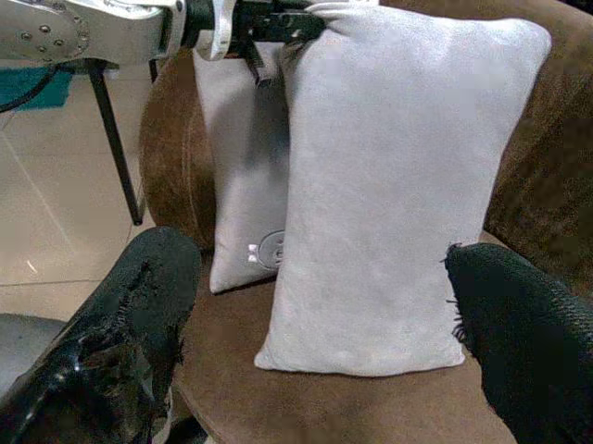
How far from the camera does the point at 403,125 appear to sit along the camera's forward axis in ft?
1.195

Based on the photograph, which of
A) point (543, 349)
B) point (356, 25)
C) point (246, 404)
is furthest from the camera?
point (246, 404)

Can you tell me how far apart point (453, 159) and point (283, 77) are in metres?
0.205

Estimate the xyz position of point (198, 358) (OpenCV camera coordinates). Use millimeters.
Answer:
(-125, 179, 484)

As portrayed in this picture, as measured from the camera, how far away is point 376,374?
459 millimetres

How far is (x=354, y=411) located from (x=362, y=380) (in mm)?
38

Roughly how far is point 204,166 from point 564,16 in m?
0.585

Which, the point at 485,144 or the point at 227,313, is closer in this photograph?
the point at 485,144

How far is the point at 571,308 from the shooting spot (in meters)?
0.067

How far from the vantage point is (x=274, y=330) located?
45.2cm

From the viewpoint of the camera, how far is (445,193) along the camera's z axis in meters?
0.392

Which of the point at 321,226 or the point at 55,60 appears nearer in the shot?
the point at 55,60

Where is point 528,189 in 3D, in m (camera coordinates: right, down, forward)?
(0.385, -0.050, 0.622)

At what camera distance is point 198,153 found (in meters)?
0.537

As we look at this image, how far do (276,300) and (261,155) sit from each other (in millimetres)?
174

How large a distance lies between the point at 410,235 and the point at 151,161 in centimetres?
36.4

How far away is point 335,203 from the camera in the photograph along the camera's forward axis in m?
0.386

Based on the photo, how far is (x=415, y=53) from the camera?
13.92 inches

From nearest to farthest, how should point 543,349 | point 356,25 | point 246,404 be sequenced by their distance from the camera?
point 543,349, point 356,25, point 246,404

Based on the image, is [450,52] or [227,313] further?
[227,313]

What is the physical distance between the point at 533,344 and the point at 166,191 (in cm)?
52.8

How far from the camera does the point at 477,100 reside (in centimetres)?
37.1

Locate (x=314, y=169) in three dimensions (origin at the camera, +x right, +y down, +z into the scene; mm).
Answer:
(18, -50, 379)
